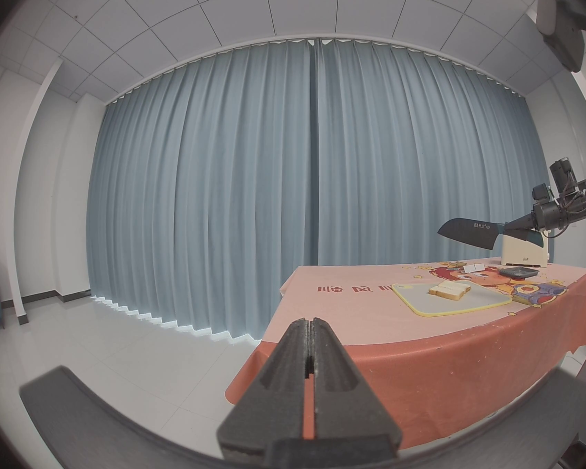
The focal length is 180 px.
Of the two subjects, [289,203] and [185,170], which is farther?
[185,170]

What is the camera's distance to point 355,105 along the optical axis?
1224 millimetres

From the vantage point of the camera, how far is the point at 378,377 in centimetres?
16.8

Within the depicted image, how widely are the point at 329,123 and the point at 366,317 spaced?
1.373 metres

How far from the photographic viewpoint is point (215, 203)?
1.377m

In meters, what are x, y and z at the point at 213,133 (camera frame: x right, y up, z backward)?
(-0.692, 0.860, -1.341)

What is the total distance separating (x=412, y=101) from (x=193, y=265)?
2366mm

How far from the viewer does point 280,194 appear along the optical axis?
1260 millimetres

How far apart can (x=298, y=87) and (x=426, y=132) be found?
1151mm

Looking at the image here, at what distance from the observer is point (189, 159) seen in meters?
1.388

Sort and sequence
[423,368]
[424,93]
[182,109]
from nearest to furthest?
[423,368] → [424,93] → [182,109]

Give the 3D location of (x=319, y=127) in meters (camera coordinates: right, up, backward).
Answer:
(0.190, 0.794, -1.203)

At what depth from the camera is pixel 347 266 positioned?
0.725 meters

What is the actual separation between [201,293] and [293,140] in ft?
4.813

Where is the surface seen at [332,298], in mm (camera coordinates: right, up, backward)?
(87, -144, -387)

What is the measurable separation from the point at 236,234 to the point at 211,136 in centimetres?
87.3

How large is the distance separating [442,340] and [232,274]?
1.383m

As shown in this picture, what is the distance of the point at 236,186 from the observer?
1354 millimetres

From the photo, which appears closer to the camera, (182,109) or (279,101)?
(279,101)

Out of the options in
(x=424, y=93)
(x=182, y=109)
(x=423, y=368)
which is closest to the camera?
(x=423, y=368)

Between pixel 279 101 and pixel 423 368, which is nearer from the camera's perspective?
pixel 423 368

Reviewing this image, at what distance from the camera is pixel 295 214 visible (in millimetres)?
1267

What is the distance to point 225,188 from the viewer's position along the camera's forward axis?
53.45 inches
